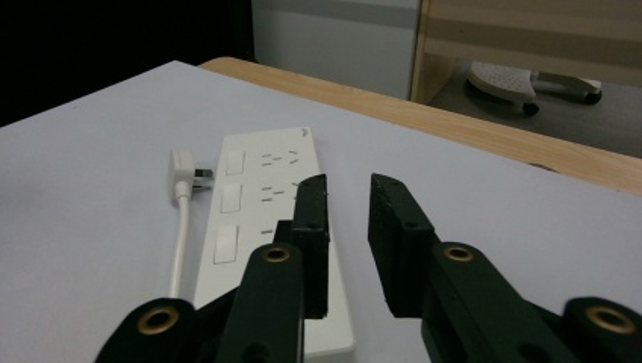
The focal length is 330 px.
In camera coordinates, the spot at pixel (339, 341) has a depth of 0.161 metres.
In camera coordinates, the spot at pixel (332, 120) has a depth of 0.374 metres.
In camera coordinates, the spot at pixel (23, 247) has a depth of 0.252 metres.
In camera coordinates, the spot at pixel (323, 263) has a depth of 0.079 metres.
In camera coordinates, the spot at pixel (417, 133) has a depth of 0.343 metres.
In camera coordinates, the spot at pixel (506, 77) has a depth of 1.565 metres.
